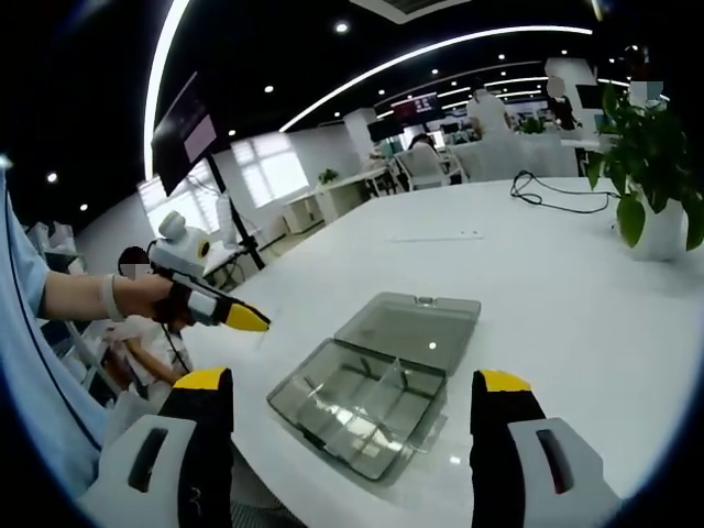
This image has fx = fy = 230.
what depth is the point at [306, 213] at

484.7cm

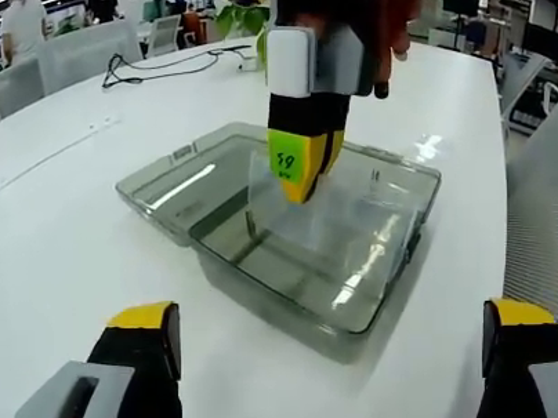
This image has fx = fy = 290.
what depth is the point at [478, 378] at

12.1cm

